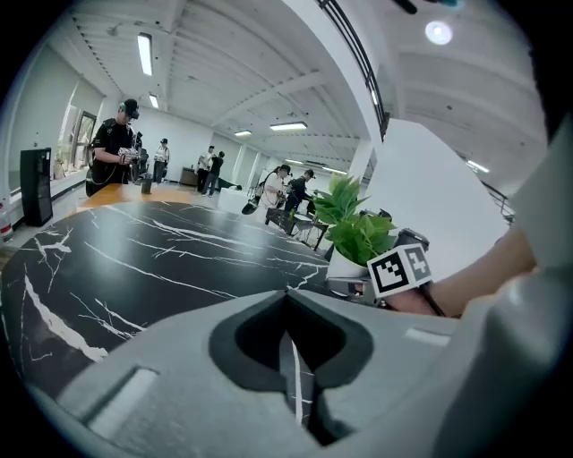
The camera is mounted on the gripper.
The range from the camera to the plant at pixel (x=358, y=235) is 28.5 cm.
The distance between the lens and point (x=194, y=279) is 19.2 cm.
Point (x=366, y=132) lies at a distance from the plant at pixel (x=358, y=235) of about 292.0 cm.
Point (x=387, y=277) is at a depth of 17.1 cm.
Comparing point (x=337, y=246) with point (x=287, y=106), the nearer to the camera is point (x=337, y=246).
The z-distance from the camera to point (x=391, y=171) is 292.3 cm.
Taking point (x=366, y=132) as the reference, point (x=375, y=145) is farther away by 39.0 cm.
